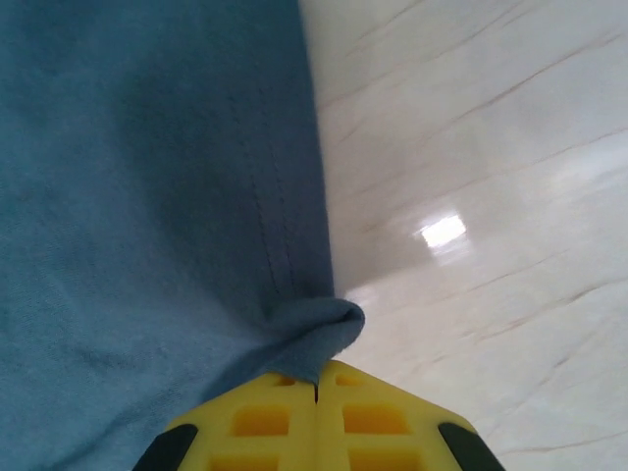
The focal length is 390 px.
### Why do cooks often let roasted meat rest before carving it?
Resting lets the juices settle back through the meat, so less runs out when it is cut.

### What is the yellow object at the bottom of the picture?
It is the pair of gripper fingers, pinching a fold of the cloth.

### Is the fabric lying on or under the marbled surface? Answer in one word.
On

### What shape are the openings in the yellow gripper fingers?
Roughly rectangular

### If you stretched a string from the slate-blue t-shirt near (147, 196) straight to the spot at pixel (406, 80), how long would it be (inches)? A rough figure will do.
3

